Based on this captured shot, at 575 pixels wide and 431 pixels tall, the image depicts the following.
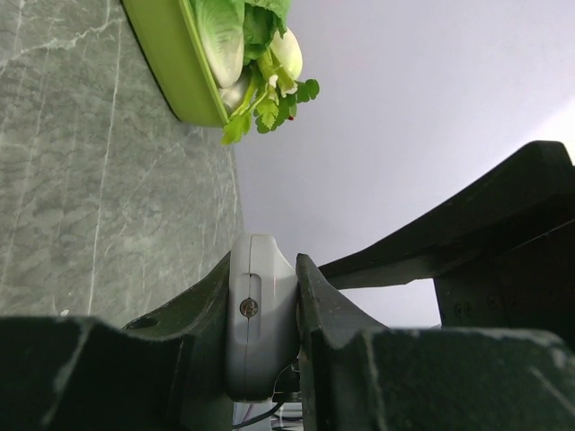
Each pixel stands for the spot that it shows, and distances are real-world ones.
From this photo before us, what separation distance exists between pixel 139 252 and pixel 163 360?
13.65 inches

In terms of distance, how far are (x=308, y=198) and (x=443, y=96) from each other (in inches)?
13.74

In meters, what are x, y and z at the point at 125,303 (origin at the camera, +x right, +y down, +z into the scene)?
(-0.155, 0.083, 0.336)

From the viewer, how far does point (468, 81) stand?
70.7 centimetres

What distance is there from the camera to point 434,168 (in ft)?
2.41

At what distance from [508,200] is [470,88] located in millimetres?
713

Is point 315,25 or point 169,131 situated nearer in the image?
point 169,131

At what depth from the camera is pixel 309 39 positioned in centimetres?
75.1

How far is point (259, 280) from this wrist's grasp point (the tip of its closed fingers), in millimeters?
47

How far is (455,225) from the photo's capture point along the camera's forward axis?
0.13 meters

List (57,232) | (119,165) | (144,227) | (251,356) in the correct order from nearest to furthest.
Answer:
1. (251,356)
2. (57,232)
3. (119,165)
4. (144,227)

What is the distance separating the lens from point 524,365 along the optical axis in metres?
0.03

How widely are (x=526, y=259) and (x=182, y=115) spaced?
43.6 cm

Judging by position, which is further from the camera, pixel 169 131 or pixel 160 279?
pixel 169 131

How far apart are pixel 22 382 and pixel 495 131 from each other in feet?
2.74

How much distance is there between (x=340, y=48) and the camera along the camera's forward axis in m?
0.74

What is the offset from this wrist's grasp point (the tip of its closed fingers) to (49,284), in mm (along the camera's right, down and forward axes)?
(-166, 31, 104)

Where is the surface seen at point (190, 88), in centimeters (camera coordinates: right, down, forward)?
(-11.6, -15.7, 42.4)

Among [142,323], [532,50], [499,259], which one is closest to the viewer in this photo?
[142,323]

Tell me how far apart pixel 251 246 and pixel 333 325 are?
4.1 centimetres

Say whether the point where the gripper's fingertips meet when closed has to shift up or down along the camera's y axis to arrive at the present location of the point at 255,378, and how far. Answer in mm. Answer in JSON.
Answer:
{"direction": "down", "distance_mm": 26}

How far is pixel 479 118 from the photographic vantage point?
2.333 feet

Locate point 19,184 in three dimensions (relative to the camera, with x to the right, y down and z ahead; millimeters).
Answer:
(-182, -23, 237)

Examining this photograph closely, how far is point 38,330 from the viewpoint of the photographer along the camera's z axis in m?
0.03

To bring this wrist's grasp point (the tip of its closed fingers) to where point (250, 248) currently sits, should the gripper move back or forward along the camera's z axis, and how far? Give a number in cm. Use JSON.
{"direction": "back", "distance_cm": 4.2}

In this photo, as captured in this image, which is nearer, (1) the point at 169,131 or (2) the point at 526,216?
(2) the point at 526,216

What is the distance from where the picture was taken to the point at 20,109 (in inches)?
9.63
